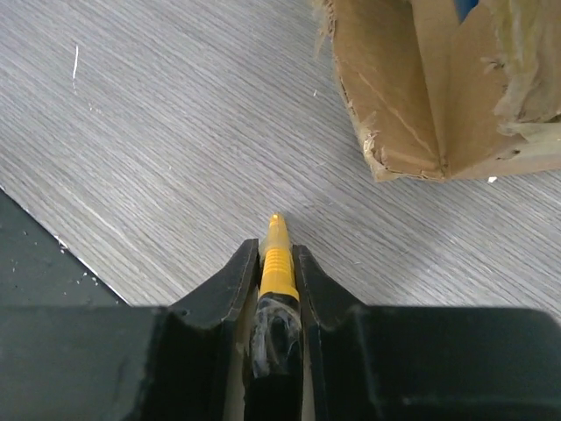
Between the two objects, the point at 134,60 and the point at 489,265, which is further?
the point at 134,60

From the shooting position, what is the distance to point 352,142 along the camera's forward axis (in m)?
0.206

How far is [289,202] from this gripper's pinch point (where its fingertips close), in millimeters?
62

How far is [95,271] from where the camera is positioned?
218 mm

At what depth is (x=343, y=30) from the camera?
157 millimetres

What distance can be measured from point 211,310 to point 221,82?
18.1 centimetres

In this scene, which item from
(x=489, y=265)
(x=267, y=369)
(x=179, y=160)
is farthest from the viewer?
(x=179, y=160)

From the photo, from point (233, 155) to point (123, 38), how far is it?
11.8cm

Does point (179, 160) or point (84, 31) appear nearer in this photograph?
point (179, 160)

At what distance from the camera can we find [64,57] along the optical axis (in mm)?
240

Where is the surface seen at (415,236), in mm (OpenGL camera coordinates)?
(76, -15, -195)

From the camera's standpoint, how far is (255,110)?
0.216 metres

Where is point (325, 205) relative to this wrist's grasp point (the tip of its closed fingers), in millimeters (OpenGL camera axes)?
(29, 21, -54)

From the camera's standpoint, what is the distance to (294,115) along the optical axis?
0.212 m

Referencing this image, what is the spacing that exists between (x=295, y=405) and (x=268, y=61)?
0.199 metres

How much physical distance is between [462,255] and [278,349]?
0.154 meters

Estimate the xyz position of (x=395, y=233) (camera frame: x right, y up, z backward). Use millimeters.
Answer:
(65, -14, -196)

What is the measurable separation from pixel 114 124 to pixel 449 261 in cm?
22.6

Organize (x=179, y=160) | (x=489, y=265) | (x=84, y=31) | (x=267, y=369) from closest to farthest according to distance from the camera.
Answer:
(x=267, y=369), (x=489, y=265), (x=179, y=160), (x=84, y=31)

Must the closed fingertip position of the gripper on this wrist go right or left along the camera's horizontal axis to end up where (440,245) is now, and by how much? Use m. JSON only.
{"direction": "right", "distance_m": 0.092}

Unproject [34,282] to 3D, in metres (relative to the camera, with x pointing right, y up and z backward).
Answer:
(-0.161, -0.047, -0.221)

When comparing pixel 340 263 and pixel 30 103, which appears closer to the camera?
pixel 340 263

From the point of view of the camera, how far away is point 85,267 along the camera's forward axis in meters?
0.219

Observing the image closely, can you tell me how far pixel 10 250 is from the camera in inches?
8.90

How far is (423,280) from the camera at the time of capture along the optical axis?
191mm

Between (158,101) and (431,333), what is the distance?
0.232 m

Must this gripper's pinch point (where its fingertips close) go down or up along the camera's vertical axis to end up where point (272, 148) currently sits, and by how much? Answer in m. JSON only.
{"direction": "up", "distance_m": 0.056}
